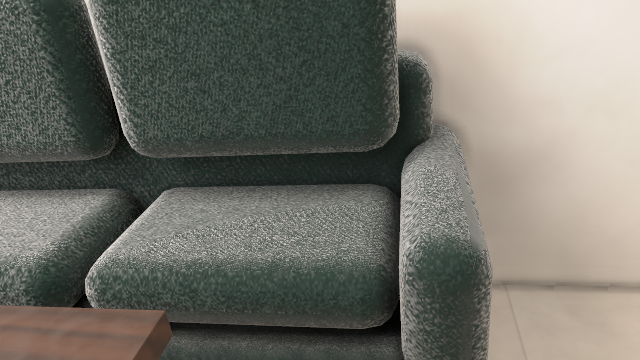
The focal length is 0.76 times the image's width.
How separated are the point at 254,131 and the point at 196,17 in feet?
1.00

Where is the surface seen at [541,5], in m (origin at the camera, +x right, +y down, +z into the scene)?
(0.597, -0.471, 1.321)

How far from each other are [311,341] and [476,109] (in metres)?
0.84

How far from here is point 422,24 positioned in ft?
4.56

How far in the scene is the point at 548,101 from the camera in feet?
4.68

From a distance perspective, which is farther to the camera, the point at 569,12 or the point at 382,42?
the point at 569,12

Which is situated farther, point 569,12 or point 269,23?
point 569,12

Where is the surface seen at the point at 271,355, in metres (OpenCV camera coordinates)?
(-0.108, 0.392, 1.095)

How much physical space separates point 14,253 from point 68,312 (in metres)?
0.81

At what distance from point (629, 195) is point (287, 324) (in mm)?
1138

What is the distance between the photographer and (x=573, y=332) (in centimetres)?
148.5

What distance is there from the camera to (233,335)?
1.16 meters

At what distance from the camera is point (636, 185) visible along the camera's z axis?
1491 millimetres

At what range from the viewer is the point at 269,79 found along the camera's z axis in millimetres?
1199

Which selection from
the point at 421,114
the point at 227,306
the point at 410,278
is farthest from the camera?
the point at 421,114

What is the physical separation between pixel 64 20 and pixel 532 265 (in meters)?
1.60

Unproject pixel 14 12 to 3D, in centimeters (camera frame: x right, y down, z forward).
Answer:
(-76.9, -42.1, 123.2)

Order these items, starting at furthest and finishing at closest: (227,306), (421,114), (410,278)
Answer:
(421,114) > (227,306) > (410,278)

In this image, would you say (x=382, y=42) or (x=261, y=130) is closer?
(x=382, y=42)

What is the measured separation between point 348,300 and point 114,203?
2.761ft

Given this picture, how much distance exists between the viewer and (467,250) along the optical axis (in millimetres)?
891

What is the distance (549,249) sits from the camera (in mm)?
1631

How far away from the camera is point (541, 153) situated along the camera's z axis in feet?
4.91
